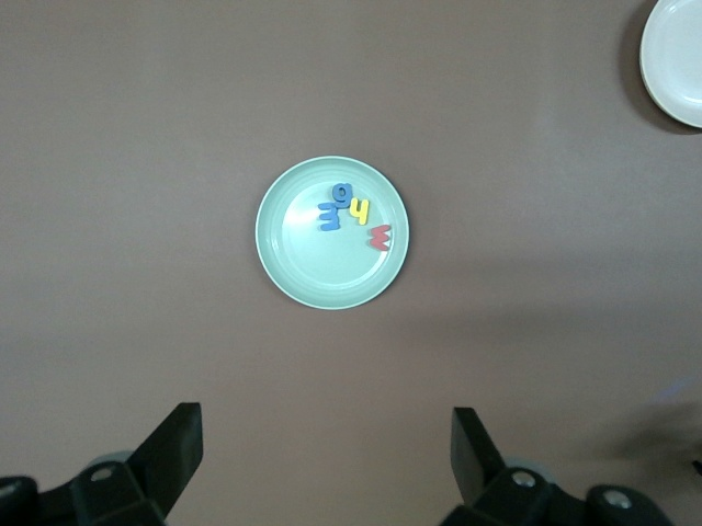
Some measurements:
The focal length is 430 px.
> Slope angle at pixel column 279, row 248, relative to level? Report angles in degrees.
25
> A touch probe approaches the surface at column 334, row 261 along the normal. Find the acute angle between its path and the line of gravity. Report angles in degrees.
3
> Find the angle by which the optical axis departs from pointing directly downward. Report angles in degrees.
5
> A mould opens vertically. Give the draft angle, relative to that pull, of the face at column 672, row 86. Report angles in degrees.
80
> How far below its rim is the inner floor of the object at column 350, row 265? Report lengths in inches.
0.8
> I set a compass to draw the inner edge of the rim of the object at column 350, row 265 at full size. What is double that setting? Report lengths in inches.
7.4
